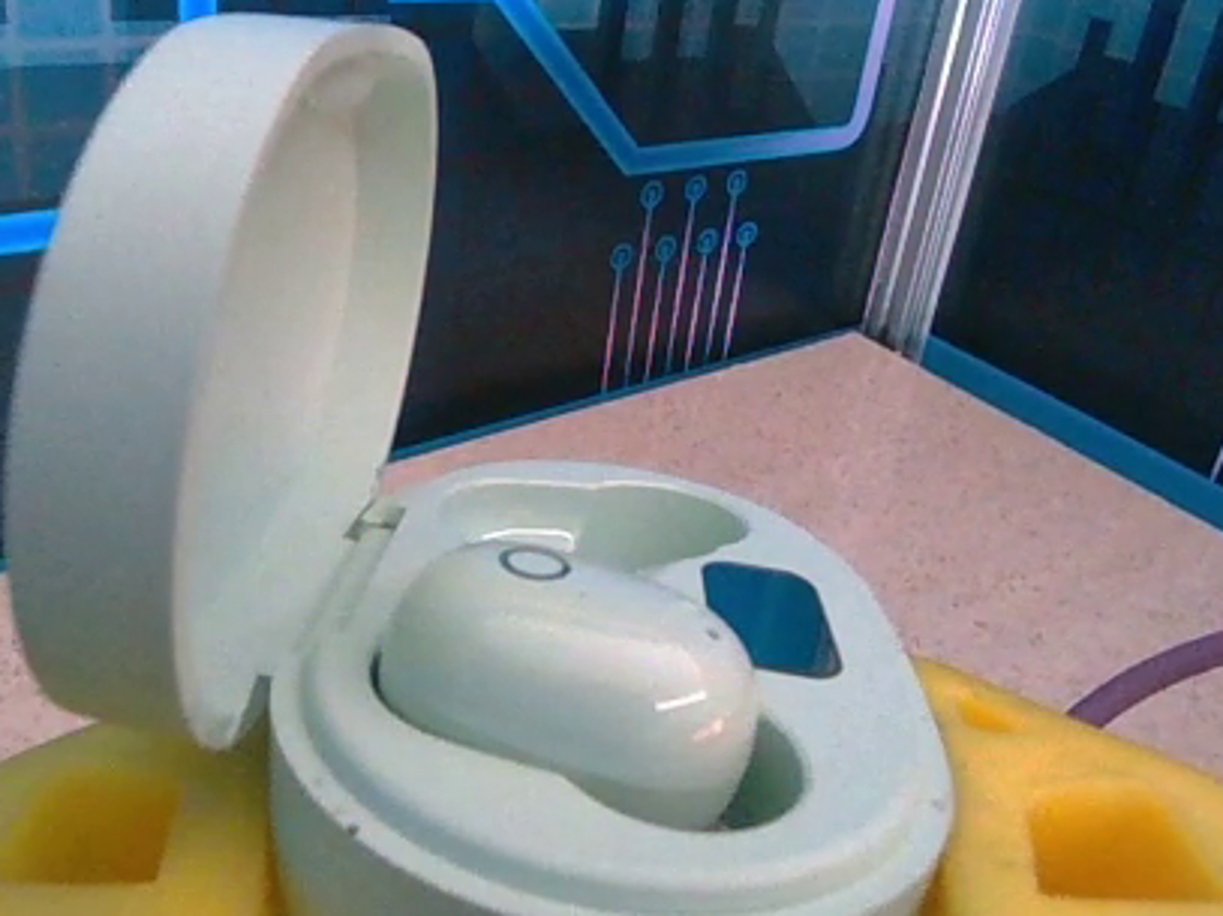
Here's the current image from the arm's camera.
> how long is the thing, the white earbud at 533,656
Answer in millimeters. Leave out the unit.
20
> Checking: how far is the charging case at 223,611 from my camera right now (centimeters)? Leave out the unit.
6.5
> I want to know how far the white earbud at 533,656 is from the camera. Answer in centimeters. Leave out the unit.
6.0
